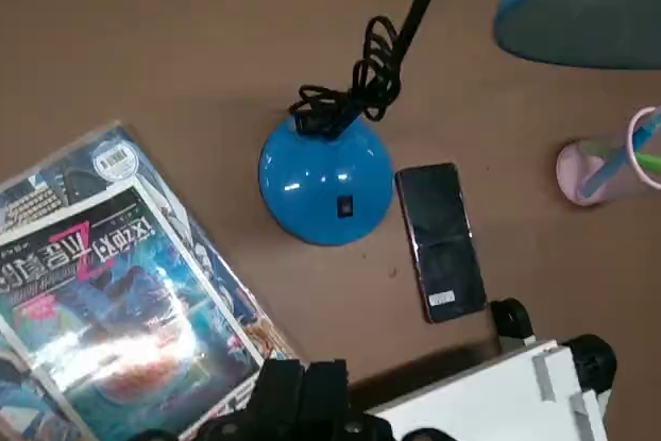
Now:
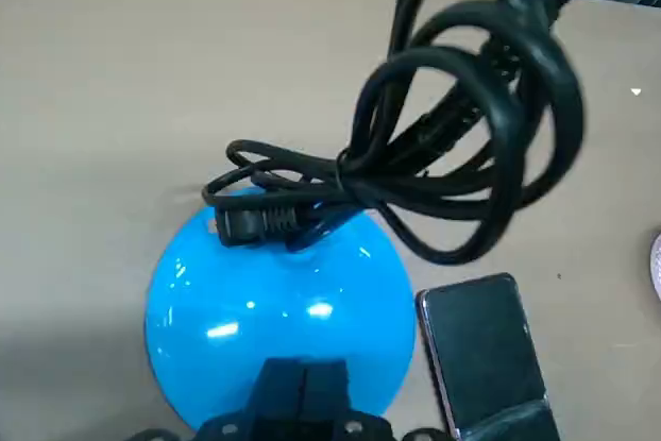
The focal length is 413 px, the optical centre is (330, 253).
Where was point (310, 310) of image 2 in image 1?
[338, 176]
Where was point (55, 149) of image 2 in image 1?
[214, 91]
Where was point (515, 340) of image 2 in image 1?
[453, 200]
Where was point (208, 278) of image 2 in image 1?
[288, 156]
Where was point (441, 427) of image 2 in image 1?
[407, 242]
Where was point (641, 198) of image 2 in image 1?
[556, 121]
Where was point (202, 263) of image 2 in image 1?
[284, 148]
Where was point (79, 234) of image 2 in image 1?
[227, 133]
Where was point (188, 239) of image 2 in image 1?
[278, 136]
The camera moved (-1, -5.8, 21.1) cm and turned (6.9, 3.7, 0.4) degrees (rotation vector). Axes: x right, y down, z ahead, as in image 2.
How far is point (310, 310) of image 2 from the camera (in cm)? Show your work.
In image 1: (338, 176)
Lens distortion: small
With the camera's turn undone = (338, 176) rotated by (-6.9, -3.7, -0.4) degrees = (311, 227)
Parallax in y = 227 − 310 = -83 px
Pixels from centre = 227 − 253 = -26 px
Depth = (focal length × move down − pixels from centre × move ahead) / parallax = (413 × (-5.8) − (-26) × 21.1) / (-83) = (-2395.4 − (-548.6)) / (-83) = -1846.8 / (-83) = 22.3 cm
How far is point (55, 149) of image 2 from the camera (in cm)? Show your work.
In image 1: (214, 91)
Lens distortion: small
With the camera's turn undone = (214, 91) rotated by (-6.9, -3.7, -0.4) degrees = (189, 144)
Parallax in x = 189 − 55 = 134 px
Pixels from centre = 189 − 330 = -141 px
Depth = (focal length × move right − pixels from centre × move ahead) / parallax = (413 × (-1) − (-141) × 21.1) / 134 = (-413 − (-2975.1)) / 134 = 2562.1 / 134 = 19.1 cm
